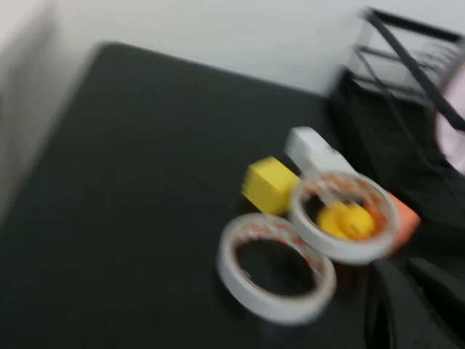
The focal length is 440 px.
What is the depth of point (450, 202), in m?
0.513
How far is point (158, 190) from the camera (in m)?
0.420
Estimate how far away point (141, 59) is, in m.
0.620
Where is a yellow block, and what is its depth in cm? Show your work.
Pixel: (270, 182)
Edges: (260, 210), (278, 160)
Apparent size = sqrt((278 - 260)^2 + (210 - 160)^2) = 53 px
True size: about 5.3 cm
Depth = focal length * true size / apparent size = 440 * 5.3 / 53 = 44.0 cm
